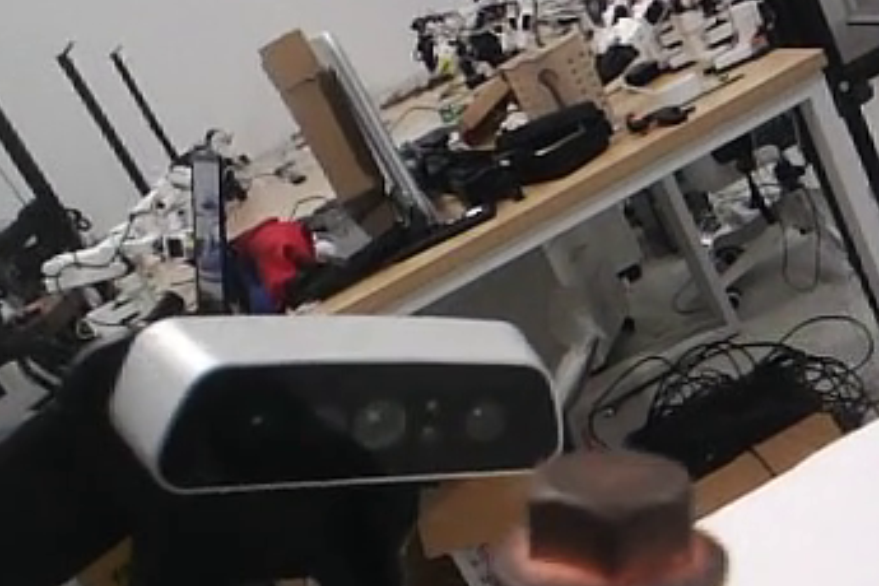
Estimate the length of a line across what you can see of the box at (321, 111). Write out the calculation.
True span ≈ 27.7 cm
Opposite edges: (281, 39), (371, 199)
Apparent span = √((371 − 281)² + (199 − 39)²) = 184 px
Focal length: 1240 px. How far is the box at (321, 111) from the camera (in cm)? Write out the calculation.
Distance from the camera = focal length × true span ÷ apparent span = 1240 × 27.7 ÷ 184 = 186.7 cm
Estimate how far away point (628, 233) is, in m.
3.579
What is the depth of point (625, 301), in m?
3.452
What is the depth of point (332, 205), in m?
2.222
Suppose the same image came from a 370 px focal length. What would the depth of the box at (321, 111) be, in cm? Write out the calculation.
Distance from the camera = focal length × true span ÷ apparent span = 370 × 27.7 ÷ 184 = 55.7 cm
